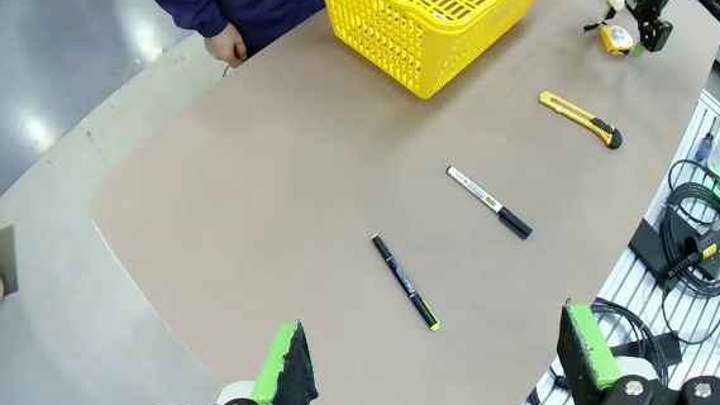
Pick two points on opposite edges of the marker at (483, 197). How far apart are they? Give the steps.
Physical size ≈ 13.7 cm
Opposite edges: (448, 168), (528, 235)
Size in pixels = √((528 − 448)² + (235 − 168)²) = 104 px
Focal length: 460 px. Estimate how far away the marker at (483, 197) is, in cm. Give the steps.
Distance = focal length × physical size / size in pixels = 460 × 13.7 / 104 = 60.6 cm
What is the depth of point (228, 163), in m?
0.579
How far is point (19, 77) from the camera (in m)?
1.671
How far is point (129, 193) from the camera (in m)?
0.546
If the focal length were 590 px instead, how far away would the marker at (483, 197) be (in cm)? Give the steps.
Distance = focal length × physical size / size in pixels = 590 × 13.7 / 104 = 77.7 cm
